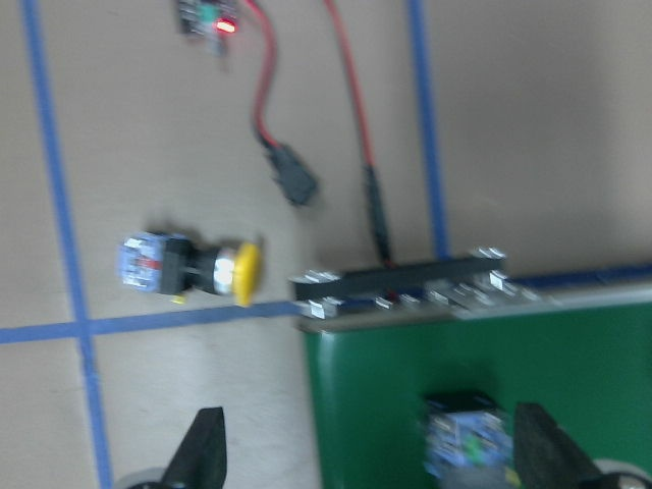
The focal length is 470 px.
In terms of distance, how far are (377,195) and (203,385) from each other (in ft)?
0.553

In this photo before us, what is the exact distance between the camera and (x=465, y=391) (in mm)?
244

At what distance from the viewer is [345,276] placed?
24.4cm

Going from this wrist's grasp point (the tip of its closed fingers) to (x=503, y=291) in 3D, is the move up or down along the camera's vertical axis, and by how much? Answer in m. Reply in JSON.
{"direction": "up", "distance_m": 0.032}

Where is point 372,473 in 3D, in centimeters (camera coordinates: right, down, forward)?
(2.2, 11.7, 24.4)

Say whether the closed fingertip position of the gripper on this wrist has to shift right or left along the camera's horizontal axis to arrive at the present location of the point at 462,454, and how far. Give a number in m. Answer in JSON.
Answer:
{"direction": "right", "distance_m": 0.050}

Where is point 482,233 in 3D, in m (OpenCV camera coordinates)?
(0.100, -0.008, 0.308)

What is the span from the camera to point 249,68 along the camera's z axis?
0.296m

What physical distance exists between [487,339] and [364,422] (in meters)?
0.076

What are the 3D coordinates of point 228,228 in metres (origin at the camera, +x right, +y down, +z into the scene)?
(-0.064, -0.011, 0.304)

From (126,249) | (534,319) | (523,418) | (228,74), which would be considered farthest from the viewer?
(228,74)

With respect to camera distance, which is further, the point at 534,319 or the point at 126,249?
the point at 126,249

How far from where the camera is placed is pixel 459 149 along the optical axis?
0.999 ft

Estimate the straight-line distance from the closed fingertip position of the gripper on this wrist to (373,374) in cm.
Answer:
8.1

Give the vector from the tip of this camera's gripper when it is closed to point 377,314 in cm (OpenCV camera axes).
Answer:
(1.2, -2.3, 7.9)

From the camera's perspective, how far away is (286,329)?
31.0 cm

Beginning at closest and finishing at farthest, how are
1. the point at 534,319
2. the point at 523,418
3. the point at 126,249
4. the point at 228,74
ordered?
the point at 523,418 → the point at 534,319 → the point at 126,249 → the point at 228,74

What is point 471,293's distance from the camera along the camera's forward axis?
0.862 feet

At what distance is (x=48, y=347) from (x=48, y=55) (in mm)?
185

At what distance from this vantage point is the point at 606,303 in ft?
0.794

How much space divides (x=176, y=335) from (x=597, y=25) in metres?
0.338

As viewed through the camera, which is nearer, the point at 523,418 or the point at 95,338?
the point at 523,418

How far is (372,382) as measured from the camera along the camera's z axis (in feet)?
0.789

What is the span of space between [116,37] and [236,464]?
0.934 feet

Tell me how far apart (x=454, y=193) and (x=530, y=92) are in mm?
80

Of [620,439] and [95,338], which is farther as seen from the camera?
[95,338]

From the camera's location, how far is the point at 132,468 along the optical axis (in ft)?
1.029
